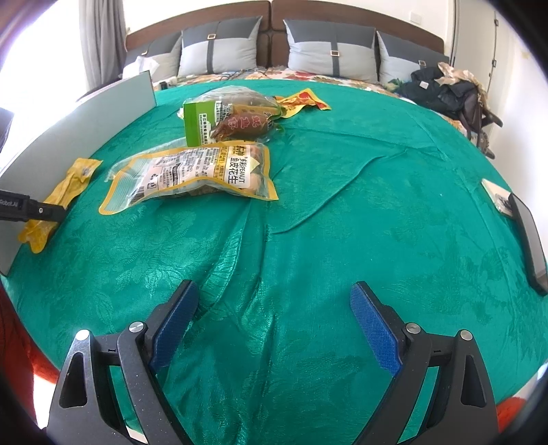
For my depth test, please say which of the surface at (369, 134) and the surface at (333, 341) is the farther object. Answer: The surface at (369, 134), I'd say.
Please tell me the depth of the surface at (152, 219) as seen from the camera. Answer: About 6.1 inches from the camera.
Tell me the distance from the camera to the surface at (323, 110). Answer: Its depth is about 12.3 inches.
